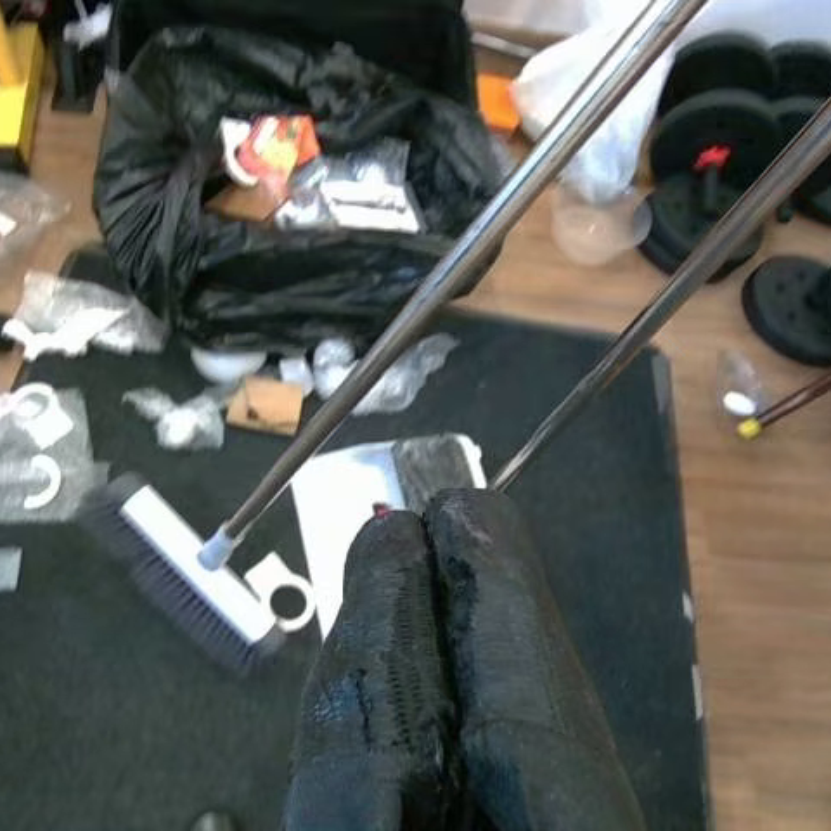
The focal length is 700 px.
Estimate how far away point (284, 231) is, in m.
0.858
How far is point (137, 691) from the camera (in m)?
0.770
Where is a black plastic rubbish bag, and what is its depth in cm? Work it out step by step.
Pixel: (236, 284)
Edges: (205, 343), (349, 51)
Apparent span = sqrt((349 - 205)^2 + (343 - 51)^2) = 326 px
True span ≈ 43.9 cm
Depth = focal length * true span / apparent span = 700 * 43.9 / 326 = 94.3 cm
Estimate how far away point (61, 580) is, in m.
0.808
